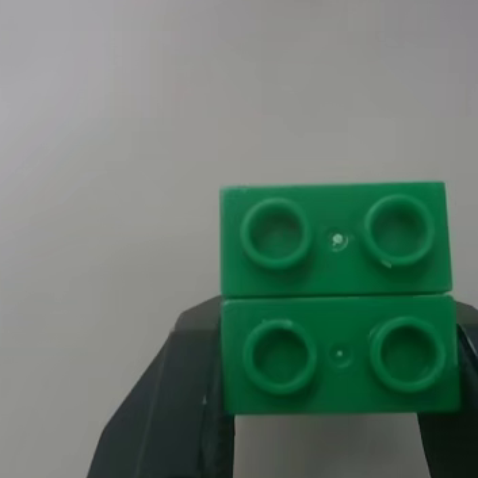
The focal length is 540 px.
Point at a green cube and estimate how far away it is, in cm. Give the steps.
Location: (322, 354)
Edge pixels: (223, 356), (456, 353)
Size in the image = √((456 - 223)² + (356 - 353)²) = 233 px
Actual size ≈ 3.3 cm
Depth = focal length × actual size / size in the image = 540 × 3.3 / 233 = 7.6 cm
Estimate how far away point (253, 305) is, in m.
0.078
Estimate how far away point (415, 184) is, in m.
0.079
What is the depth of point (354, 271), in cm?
7.8
